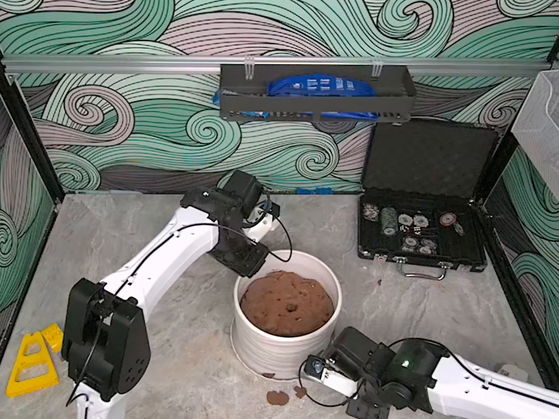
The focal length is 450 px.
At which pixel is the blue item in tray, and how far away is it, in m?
(299, 85), 0.944 m
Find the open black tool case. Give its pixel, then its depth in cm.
(418, 211), 118.5 cm
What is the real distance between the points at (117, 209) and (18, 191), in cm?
23.9
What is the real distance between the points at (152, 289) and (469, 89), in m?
0.886
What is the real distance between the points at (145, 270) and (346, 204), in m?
0.775
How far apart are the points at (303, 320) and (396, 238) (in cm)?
39.4
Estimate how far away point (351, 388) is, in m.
0.723
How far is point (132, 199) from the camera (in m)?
1.233
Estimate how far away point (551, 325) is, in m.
0.999
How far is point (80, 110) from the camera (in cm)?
107.3
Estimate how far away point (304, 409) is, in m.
0.862
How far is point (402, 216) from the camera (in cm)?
117.1
